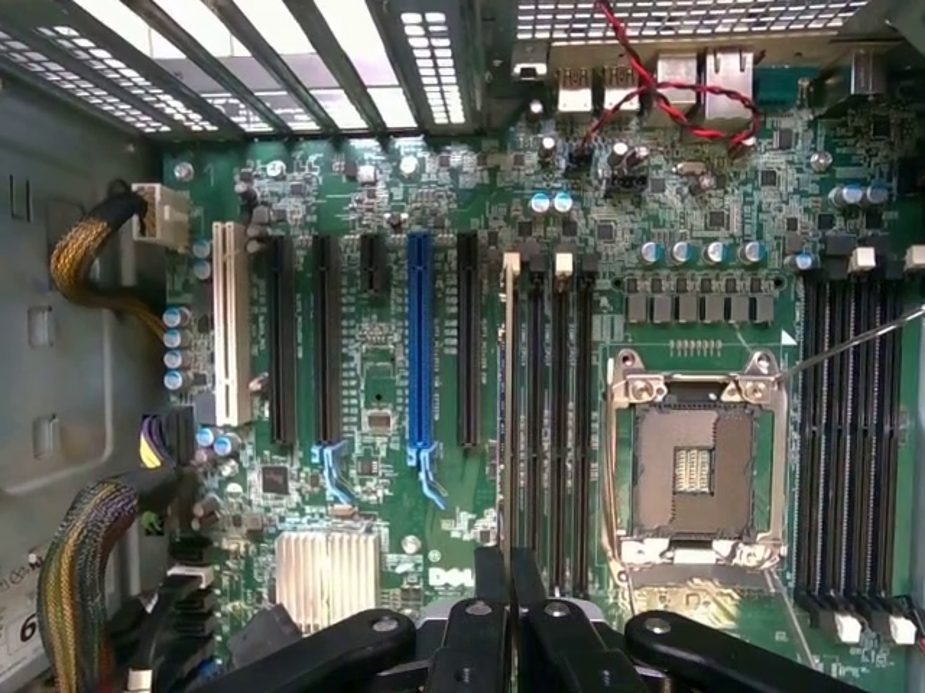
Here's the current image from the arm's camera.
the processor chip located at (691,494) span across: 48 millimetres
distance between the processor chip located at (691,494) and the motherboard located at (528,335): 98 millimetres
